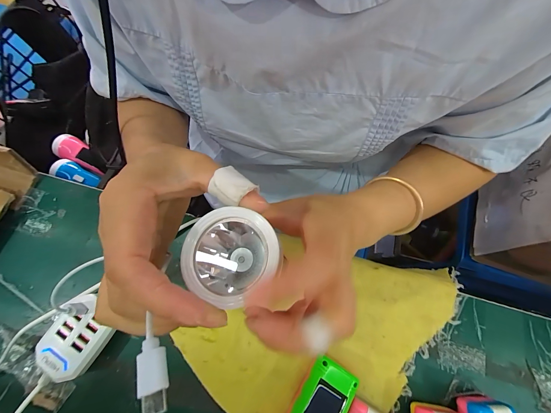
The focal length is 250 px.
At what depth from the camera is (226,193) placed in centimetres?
13.8

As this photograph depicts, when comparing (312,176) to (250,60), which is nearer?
(250,60)

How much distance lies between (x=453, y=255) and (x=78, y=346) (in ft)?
1.86

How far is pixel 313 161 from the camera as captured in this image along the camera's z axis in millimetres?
338

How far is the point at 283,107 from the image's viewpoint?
206 millimetres

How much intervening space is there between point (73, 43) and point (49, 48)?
0.05 m

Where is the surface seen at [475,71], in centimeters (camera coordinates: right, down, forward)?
(13.1, -8.8, 16.5)

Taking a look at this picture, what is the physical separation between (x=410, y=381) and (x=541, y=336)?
0.15m

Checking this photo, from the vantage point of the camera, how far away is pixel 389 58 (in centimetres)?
16.7

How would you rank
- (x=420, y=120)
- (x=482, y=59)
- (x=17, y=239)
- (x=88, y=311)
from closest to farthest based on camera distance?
(x=482, y=59), (x=420, y=120), (x=88, y=311), (x=17, y=239)

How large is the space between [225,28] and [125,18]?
0.344 ft

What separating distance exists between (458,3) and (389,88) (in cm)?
5.4

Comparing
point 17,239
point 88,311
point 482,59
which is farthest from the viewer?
point 17,239

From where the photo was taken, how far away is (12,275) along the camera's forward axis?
11.30 inches

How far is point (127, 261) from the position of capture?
10.7cm

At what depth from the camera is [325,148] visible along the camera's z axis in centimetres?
25.1

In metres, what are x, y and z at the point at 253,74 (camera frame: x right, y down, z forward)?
(-0.015, -0.091, 0.174)

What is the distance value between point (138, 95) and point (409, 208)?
29.6 cm

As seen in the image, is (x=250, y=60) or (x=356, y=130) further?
(x=356, y=130)

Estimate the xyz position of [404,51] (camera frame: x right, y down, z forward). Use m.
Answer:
(0.083, -0.100, 0.163)

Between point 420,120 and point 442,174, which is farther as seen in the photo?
point 442,174

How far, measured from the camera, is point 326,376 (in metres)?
0.23

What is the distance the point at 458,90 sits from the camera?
0.18m
